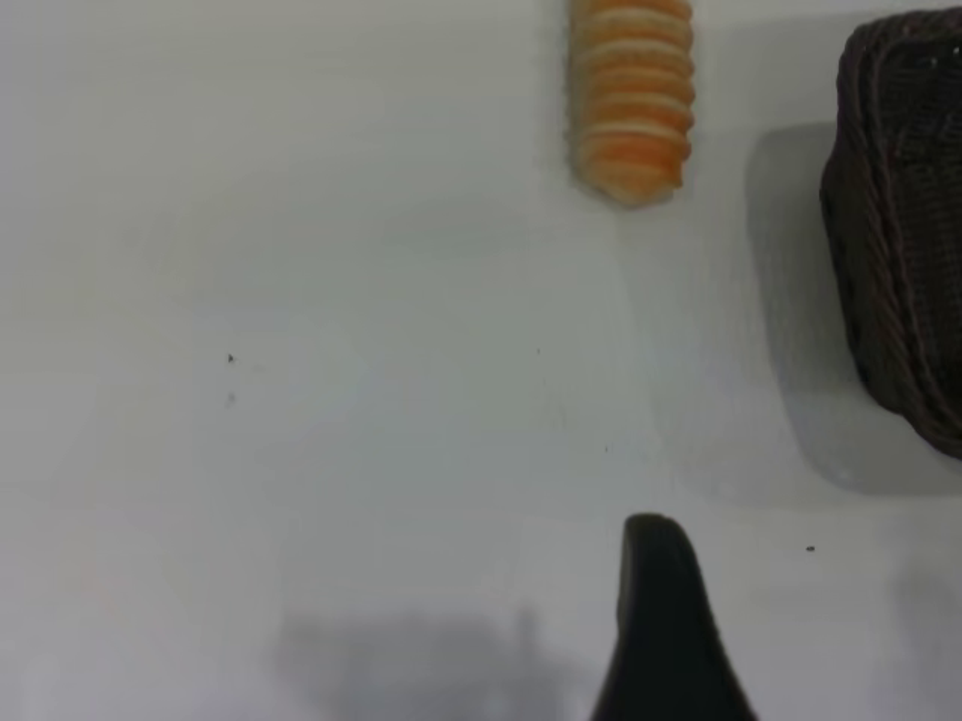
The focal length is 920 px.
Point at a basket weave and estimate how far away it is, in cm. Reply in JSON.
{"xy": [890, 266], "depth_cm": 40.1}
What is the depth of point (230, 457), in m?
0.45
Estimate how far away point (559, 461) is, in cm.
45.9
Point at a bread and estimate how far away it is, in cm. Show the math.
Location: (633, 93)
Edges: (571, 102), (692, 102)
Size in pixels = 692 - 571 = 121 px
Physical size: about 6.3 cm
Depth = focal length * physical size / size in pixels = 920 * 6.3 / 121 = 47.9 cm
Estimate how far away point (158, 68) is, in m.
0.51
